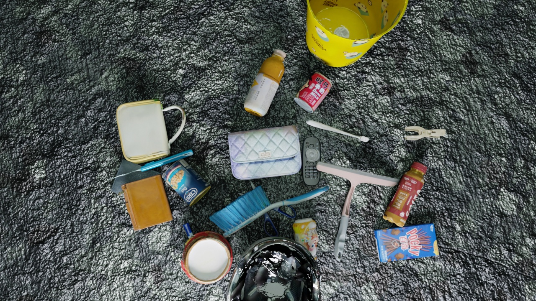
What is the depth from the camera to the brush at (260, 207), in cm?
102.5
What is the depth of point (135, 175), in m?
1.050
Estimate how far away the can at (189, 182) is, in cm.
102.9
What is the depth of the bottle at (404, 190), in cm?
102.8
